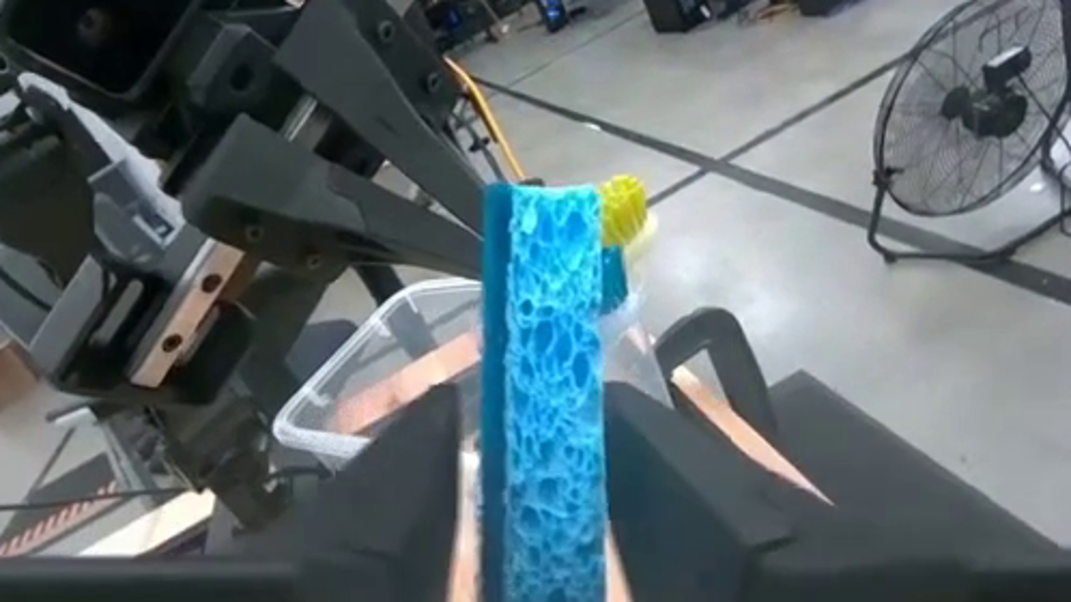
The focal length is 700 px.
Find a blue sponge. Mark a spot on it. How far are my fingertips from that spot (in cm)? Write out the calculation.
Where the fingertips would meet: pixel (534, 411), depth ~ 10.9 cm
Blue sponge: pixel (543, 222), depth ~ 8.3 cm
Ahead = object depth - fingertip depth = 8.3 - 10.9 = -2.6 cm
Right of the fingertips ~ -0.1 cm
Down from the fingertips ~ -2.7 cm
Straight-line distance = sqrt(ahead**2 + right**2 + down**2) = sqrt((-2.6)**2 + (-0.1)**2 + (-2.7)**2) = 3.7 cm
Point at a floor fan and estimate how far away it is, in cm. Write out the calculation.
Position in the image: (973, 108)
Opposite edges: (877, 119), (1058, 125)
Span in pixels = sqrt((1058 - 877)**2 + (125 - 119)**2) = 181 px
Real span ~ 44.8 cm
Distance = focal length * real span / span in pixels = 700 * 44.8 / 181 = 173.3 cm
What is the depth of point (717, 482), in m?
0.07
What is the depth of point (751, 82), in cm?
338.3
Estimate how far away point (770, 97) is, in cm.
310.1
